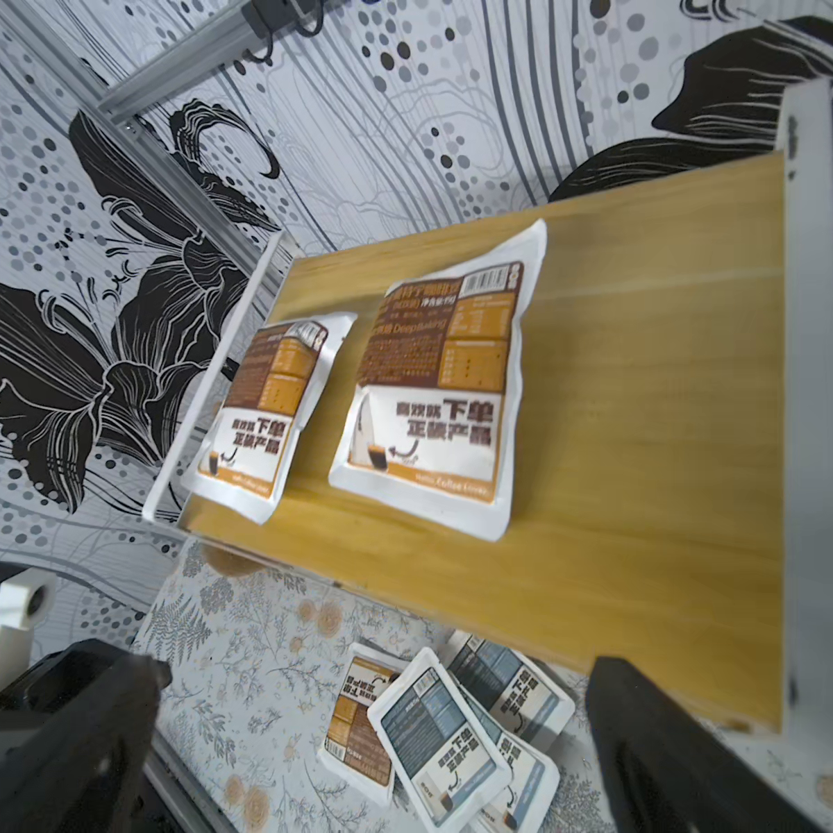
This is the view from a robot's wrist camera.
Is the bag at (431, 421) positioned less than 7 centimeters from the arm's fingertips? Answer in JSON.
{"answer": false}
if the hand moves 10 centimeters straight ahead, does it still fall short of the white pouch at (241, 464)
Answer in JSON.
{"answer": true}
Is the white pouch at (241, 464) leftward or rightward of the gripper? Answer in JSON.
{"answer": "left"}
